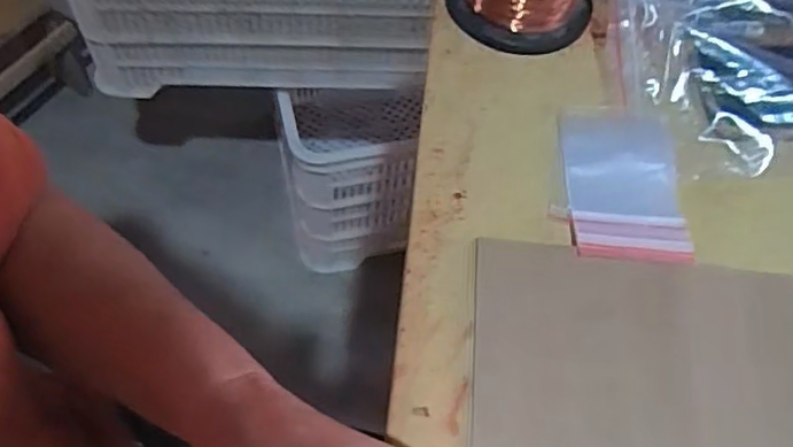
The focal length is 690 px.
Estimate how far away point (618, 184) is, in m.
0.387
